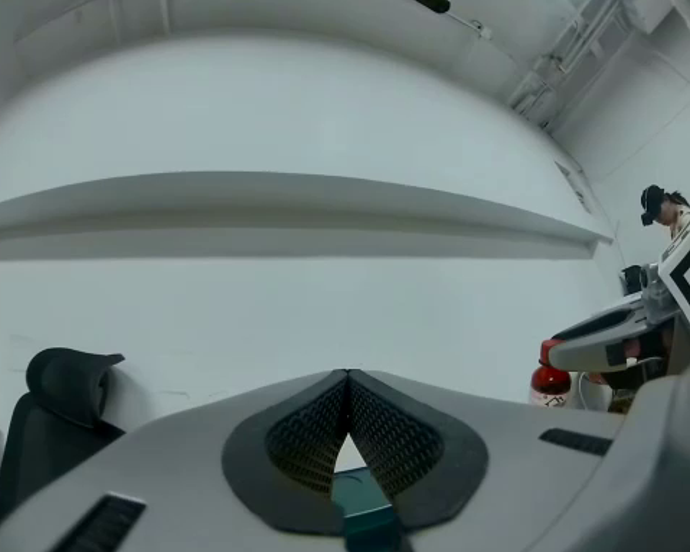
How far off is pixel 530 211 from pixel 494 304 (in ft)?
1.58

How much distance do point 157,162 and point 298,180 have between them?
1.263ft

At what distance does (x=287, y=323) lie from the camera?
535 millimetres

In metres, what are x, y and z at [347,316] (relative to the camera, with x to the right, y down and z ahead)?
(0.008, 0.109, 0.580)

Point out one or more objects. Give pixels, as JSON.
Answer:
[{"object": "box", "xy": [360, 519]}]

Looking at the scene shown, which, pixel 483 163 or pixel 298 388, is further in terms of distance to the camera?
pixel 483 163

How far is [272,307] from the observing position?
539mm

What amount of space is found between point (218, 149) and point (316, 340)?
22.23 inches

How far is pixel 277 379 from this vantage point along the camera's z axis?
482mm

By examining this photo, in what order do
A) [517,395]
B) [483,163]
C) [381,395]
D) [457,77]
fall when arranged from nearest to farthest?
[381,395] → [517,395] → [483,163] → [457,77]

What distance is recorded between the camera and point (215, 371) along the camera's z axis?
0.45 metres

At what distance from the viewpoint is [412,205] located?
2.246 ft

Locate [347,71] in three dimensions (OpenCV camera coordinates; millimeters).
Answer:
(13, -1048, 849)

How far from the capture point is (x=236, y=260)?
557mm

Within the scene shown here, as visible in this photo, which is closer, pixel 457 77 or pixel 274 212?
pixel 274 212

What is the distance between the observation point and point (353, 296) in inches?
23.83

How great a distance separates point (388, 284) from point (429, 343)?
0.22 meters

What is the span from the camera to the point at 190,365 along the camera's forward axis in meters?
0.44
